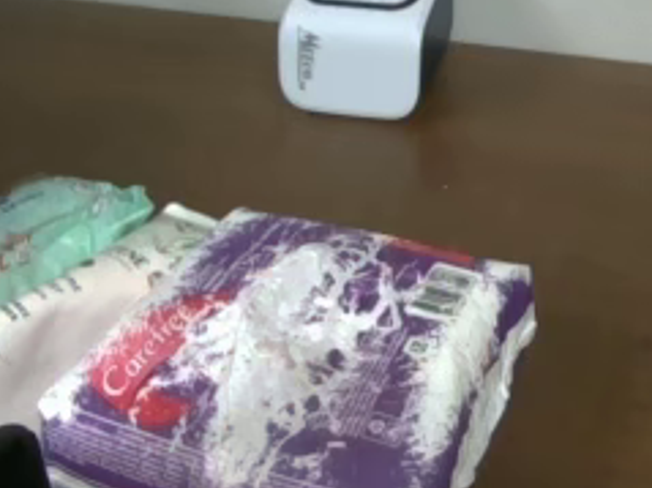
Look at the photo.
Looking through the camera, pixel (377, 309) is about 303 millimetres away.
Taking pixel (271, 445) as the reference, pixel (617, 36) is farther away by 322 millimetres.
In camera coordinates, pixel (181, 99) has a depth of 590 millimetres.
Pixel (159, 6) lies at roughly 736 millimetres from the camera.
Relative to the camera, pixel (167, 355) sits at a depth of 292 millimetres.
